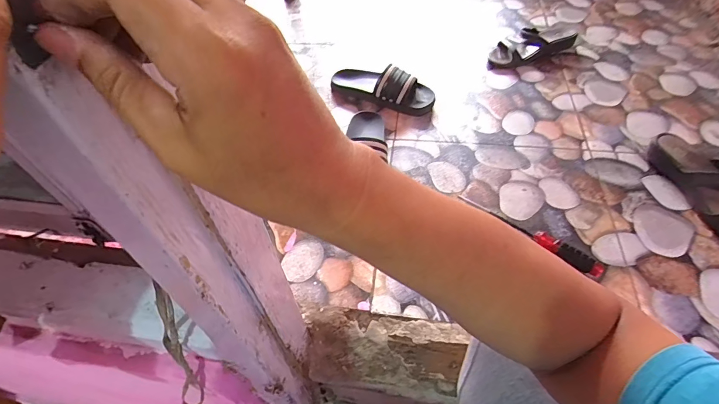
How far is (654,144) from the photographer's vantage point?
29.35 inches

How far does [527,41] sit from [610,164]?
0.43 m

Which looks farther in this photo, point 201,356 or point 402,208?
point 201,356

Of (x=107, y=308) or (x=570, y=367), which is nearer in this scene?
(x=570, y=367)

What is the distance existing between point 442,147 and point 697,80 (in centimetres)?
68.0

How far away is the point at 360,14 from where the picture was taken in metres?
1.29

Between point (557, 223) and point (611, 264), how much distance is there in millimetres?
101

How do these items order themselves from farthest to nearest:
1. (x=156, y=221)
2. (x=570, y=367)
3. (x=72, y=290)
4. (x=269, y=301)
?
(x=72, y=290) → (x=269, y=301) → (x=570, y=367) → (x=156, y=221)

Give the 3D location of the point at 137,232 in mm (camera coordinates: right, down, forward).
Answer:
(-131, 18, 229)

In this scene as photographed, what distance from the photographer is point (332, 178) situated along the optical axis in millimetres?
180

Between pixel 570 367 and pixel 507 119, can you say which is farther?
pixel 507 119

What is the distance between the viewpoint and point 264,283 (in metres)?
0.39

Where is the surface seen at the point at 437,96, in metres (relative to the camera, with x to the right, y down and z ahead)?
(0.186, -0.250, 0.921)

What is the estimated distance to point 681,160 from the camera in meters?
0.71

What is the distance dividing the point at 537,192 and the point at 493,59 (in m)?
0.47

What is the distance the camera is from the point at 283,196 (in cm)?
16.9

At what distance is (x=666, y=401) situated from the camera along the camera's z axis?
0.23 metres

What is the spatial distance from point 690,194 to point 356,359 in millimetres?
655

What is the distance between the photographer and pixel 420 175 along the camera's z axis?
0.77 m

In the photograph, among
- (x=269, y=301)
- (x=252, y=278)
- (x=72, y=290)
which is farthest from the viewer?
(x=72, y=290)

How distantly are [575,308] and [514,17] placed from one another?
3.744 ft

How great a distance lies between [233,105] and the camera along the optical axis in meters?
0.14

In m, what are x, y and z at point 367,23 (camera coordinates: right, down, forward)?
(0.026, -0.579, 1.252)
